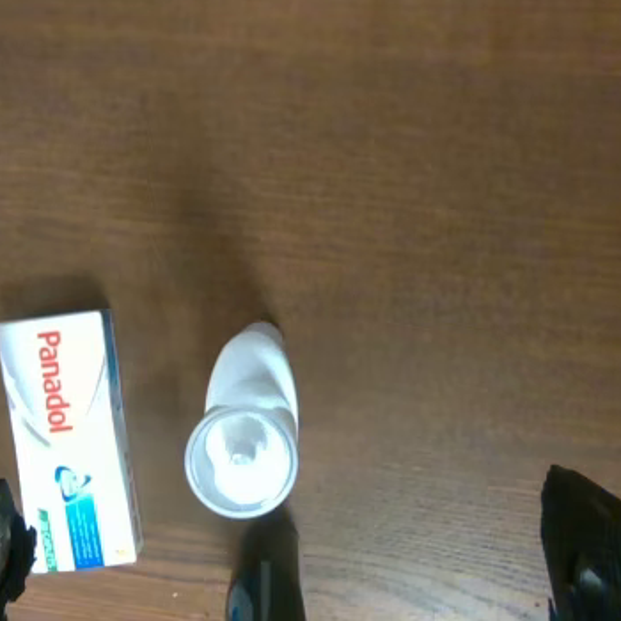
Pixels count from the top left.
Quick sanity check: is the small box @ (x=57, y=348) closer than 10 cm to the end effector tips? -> no
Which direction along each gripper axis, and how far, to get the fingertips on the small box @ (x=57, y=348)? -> left: 9.3 cm; down: 6.1 cm; forward: 16.2 cm
